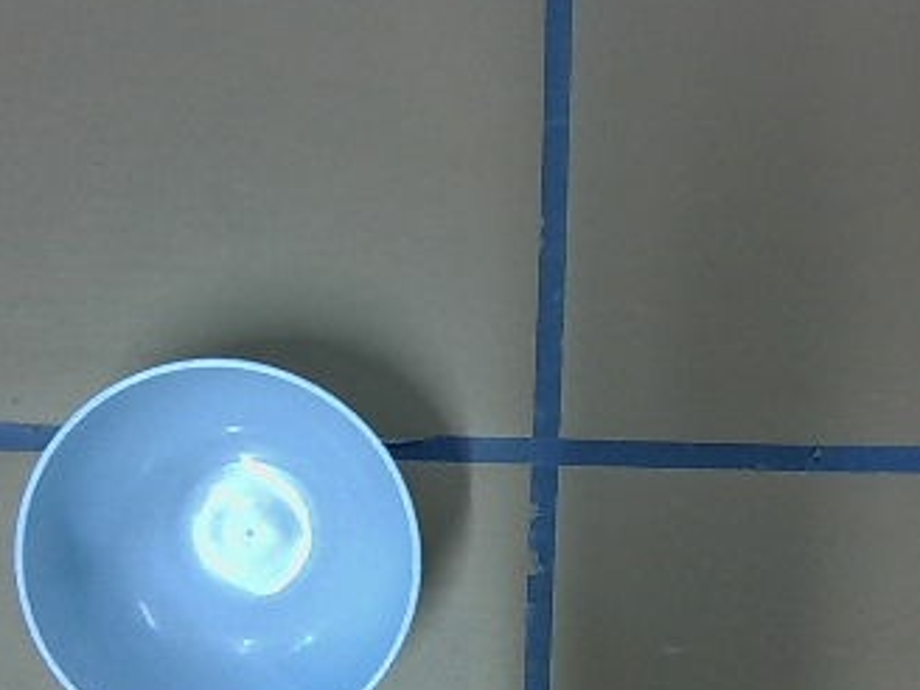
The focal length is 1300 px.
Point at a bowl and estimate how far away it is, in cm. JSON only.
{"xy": [220, 551], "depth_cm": 49.2}
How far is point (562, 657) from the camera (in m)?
0.50
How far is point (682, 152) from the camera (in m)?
0.48
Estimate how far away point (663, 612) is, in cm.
49.7
